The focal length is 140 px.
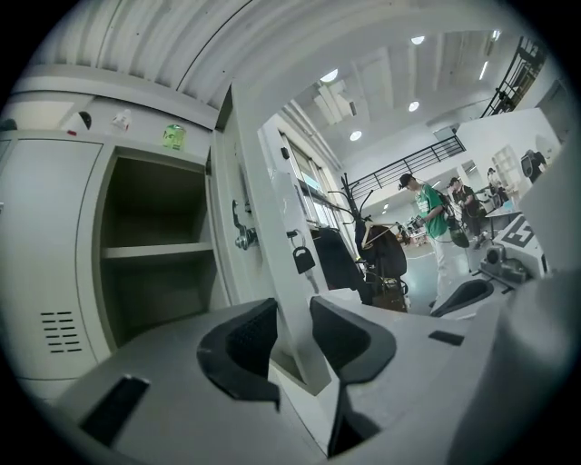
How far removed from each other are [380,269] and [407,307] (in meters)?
0.370

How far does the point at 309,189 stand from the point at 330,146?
315.9 centimetres

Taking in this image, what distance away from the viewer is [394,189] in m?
4.719

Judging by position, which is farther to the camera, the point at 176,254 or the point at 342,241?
the point at 342,241

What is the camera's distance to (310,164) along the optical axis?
15.207 ft

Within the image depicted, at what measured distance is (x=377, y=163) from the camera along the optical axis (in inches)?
192.08

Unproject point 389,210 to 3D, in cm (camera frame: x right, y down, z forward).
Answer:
(443.8, -90.2, 541.9)

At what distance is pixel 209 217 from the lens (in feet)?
0.973

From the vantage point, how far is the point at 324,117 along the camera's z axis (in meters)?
3.548

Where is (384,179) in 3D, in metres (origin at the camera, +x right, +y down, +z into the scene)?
(3.860, -2.123, 4.904)

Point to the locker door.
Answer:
[284, 237]

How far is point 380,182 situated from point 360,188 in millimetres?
894

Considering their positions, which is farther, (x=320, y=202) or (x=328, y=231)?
(x=320, y=202)

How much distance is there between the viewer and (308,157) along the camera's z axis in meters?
4.565

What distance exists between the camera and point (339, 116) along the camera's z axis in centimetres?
356.6

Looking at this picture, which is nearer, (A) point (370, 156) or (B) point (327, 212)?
(B) point (327, 212)

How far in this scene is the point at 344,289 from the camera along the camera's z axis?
2.094 feet

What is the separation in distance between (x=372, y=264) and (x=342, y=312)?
3.452 feet
